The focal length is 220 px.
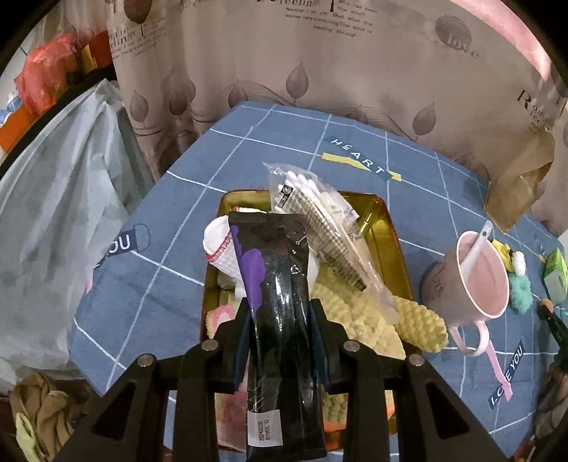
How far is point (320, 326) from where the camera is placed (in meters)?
0.09

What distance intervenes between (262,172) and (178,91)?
41.7 centimetres

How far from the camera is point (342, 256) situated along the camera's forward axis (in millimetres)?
139

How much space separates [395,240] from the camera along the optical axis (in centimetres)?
19.2

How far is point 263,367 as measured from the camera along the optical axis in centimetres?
9.1

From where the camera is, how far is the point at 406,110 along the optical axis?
329 millimetres

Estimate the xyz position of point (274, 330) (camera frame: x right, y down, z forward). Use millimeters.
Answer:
(-3, 41, 100)

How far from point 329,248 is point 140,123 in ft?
1.80

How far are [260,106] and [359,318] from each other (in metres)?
0.45

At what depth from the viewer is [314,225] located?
0.465 feet

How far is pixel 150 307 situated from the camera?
19.5 cm

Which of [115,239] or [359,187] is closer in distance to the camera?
[115,239]

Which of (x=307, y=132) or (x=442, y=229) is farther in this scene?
(x=307, y=132)

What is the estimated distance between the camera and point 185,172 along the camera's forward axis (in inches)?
11.32

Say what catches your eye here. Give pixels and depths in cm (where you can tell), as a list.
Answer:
- white sock (221, 247): 14.4 cm
- gold tray (390, 227): 20.1 cm
- long black pouch (277, 292): 10.8 cm
- pink mug (471, 276)
- pink cloth (218, 316)
- pale plastic bag (52, 220)

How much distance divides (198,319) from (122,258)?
0.13m

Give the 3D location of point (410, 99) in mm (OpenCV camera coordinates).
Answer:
(260, -288, 304)

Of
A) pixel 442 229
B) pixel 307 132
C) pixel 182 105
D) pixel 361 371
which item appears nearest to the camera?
pixel 361 371
